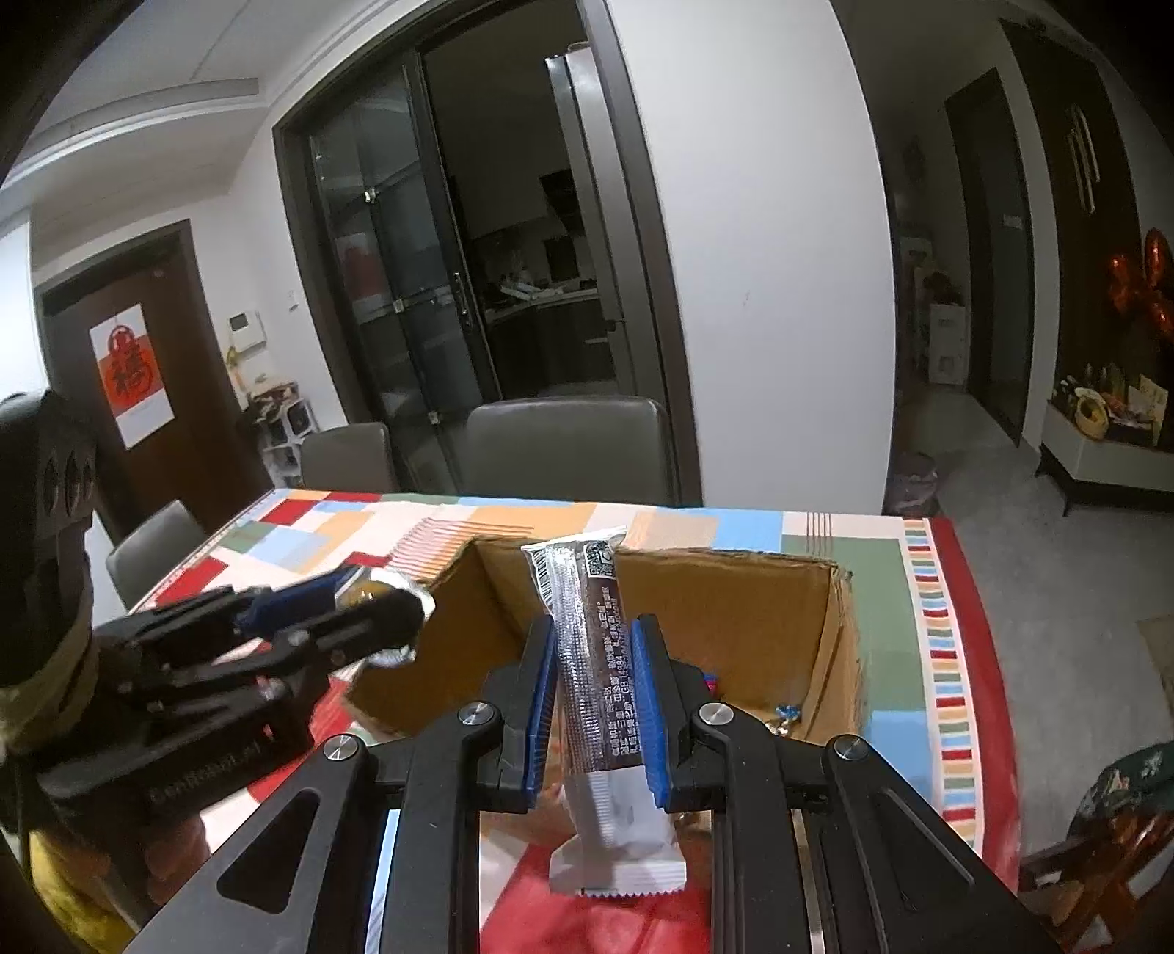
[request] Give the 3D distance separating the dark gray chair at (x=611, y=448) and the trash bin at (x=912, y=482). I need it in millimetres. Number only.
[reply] 1276
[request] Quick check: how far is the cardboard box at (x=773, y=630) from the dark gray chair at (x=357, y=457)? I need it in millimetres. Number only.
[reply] 887
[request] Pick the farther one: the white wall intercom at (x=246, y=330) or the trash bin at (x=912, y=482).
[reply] white wall intercom
